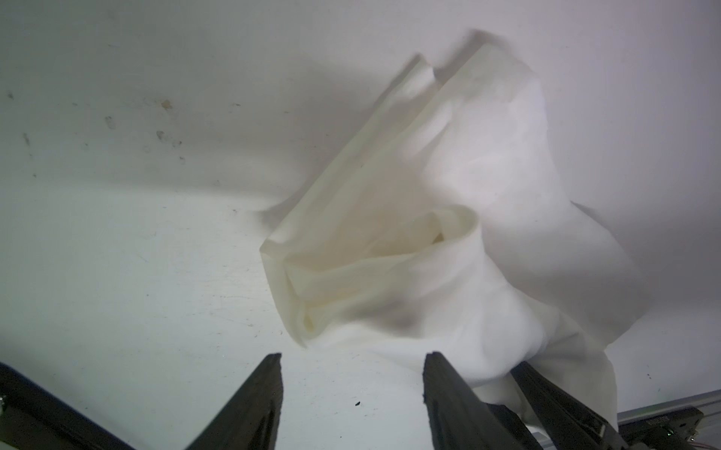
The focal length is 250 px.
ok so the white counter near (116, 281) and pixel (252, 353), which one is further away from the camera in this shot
My answer is pixel (252, 353).
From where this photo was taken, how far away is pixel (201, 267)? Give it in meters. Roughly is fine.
0.15 meters or so.
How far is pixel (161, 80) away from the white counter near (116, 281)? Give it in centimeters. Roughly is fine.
Approximately 11 centimeters.
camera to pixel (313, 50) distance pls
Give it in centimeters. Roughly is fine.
Its depth is about 13 centimeters.
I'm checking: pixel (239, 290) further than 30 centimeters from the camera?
no
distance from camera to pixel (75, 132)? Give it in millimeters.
Estimated at 121 millimeters.
